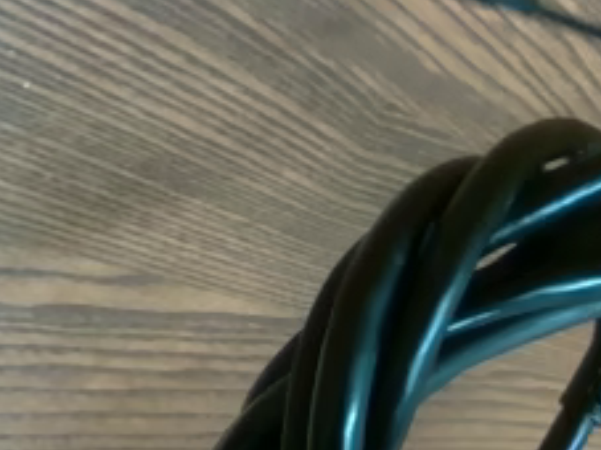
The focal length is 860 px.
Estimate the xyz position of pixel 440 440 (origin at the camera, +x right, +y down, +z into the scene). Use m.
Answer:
(0.075, 0.114, 0.451)

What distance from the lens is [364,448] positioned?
9.0 cm

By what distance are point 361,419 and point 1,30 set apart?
180mm

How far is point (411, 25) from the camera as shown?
0.304m

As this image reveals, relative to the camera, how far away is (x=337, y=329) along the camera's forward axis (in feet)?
0.302

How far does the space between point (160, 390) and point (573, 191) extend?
0.815ft

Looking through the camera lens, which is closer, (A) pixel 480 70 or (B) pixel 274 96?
(B) pixel 274 96

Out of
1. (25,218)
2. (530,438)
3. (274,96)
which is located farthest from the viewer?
(530,438)

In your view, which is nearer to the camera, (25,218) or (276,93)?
(25,218)

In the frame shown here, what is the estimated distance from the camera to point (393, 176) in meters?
0.336

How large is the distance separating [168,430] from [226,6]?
0.549 ft

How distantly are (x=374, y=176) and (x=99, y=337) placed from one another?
0.118 m

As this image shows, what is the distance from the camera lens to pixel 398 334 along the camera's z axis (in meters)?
0.093

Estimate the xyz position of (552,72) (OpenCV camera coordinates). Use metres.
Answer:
(0.106, -0.064, 0.359)

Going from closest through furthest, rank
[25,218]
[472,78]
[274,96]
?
1. [25,218]
2. [274,96]
3. [472,78]

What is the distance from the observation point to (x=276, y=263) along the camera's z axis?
326 mm

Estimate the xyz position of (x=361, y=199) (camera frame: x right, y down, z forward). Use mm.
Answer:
(24, -10, 334)

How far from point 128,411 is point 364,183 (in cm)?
12.3

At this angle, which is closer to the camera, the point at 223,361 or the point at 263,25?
the point at 263,25

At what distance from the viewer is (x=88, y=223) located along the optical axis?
0.898ft

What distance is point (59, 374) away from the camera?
29.6 cm

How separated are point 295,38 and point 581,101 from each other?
15.9 cm

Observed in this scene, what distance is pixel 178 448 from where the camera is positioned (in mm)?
346
